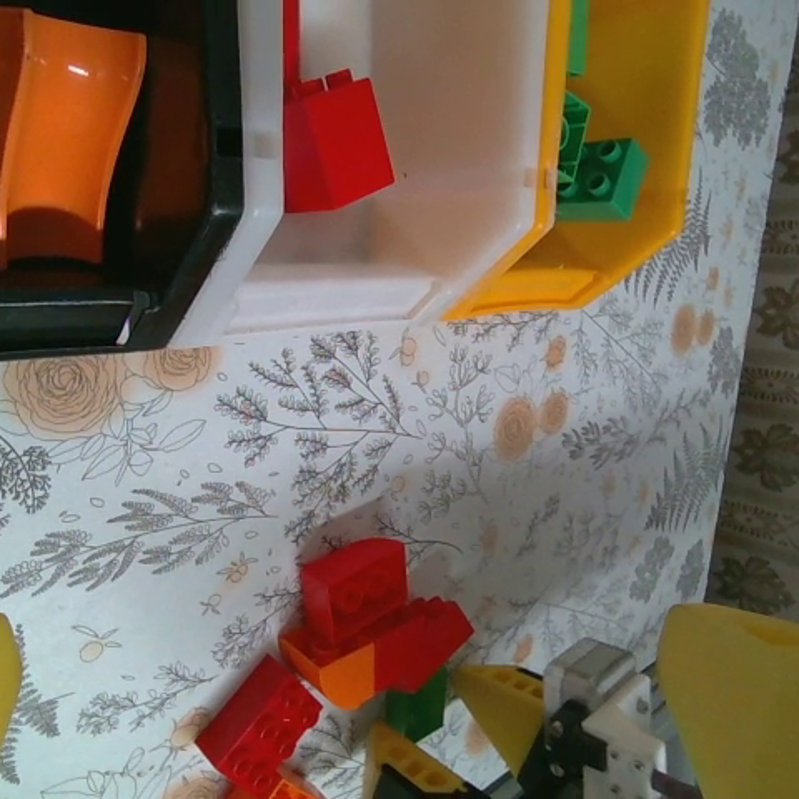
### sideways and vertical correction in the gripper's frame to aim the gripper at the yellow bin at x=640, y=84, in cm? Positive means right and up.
[14.4, 7.4]

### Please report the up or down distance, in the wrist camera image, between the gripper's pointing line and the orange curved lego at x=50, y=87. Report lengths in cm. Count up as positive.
7.2

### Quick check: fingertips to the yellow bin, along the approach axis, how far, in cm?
26.5

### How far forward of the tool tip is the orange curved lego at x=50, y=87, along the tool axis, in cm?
10.4

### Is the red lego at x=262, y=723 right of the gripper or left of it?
left

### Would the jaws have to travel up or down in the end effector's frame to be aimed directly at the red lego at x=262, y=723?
down

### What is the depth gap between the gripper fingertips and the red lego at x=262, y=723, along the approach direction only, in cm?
11.8

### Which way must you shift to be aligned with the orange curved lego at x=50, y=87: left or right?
left

